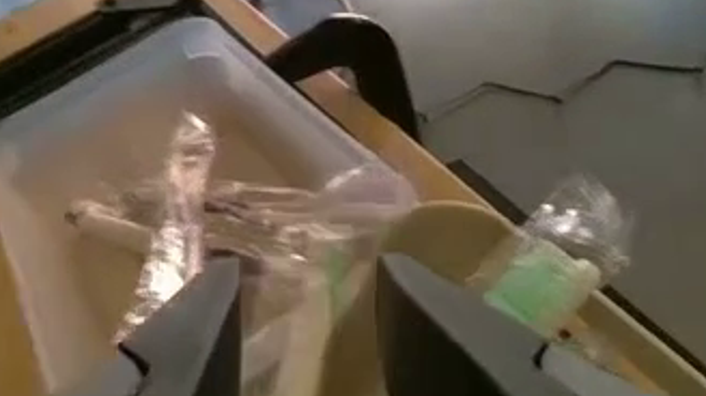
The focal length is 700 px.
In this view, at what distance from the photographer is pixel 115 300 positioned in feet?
0.99

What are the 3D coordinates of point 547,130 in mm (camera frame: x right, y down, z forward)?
(396, -143, 1515)

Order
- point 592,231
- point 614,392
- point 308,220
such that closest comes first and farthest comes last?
point 614,392 → point 592,231 → point 308,220

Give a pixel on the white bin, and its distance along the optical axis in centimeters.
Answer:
[175,205], 26.2 centimeters

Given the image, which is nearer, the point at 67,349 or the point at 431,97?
the point at 67,349

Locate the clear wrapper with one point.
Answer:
[302, 356]

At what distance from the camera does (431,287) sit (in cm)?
9.4

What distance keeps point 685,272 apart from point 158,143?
43.98 inches

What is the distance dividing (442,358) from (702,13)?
178.7 centimetres

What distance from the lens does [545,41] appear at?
5.567 feet

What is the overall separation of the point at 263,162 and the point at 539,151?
49.58 inches

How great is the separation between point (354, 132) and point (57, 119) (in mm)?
142

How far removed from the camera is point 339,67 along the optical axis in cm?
35.1

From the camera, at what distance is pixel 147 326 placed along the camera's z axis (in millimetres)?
78

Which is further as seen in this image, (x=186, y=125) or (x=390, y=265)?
(x=186, y=125)

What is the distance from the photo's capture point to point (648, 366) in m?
0.16

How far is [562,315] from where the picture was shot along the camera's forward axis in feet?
0.53

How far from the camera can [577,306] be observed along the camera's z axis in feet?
0.53

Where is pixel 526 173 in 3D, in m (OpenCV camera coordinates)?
(0.336, -0.051, 1.449)
